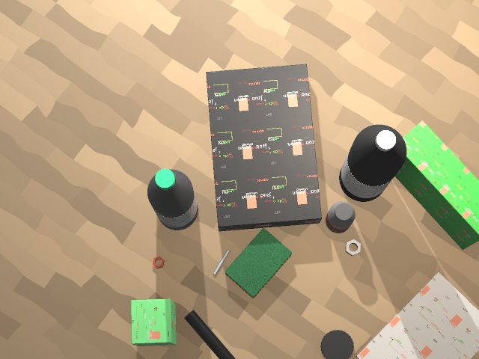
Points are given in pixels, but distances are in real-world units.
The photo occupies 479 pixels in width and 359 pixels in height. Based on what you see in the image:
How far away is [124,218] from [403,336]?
54.6 centimetres

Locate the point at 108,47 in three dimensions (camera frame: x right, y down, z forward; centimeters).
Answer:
(-24.7, -25.0, 191.2)

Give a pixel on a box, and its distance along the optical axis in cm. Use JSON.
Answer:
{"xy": [153, 322], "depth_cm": 168.5}

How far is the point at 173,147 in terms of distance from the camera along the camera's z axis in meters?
1.874

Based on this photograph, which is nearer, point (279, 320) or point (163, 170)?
point (163, 170)

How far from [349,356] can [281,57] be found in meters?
0.569

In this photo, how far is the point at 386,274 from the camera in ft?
5.995

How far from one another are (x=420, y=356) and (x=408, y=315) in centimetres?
7.4

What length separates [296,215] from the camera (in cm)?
179.1

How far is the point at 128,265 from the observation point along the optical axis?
6.013 ft

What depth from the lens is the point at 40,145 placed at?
1876mm

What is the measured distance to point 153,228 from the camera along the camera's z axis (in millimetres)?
1845

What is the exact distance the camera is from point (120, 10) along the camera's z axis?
75.83 inches

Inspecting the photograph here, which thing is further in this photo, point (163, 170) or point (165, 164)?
point (165, 164)

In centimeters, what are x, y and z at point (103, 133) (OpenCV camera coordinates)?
(-25.3, -8.6, 188.0)

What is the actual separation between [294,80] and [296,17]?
153 millimetres

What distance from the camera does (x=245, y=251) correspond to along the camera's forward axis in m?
1.806

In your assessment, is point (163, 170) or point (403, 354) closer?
point (163, 170)
